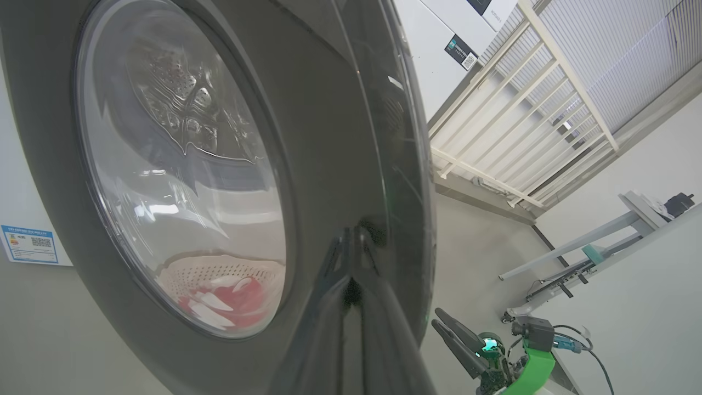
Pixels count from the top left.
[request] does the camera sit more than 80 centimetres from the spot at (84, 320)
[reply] no
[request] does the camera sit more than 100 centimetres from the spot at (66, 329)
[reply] no
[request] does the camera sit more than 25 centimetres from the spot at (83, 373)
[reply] yes
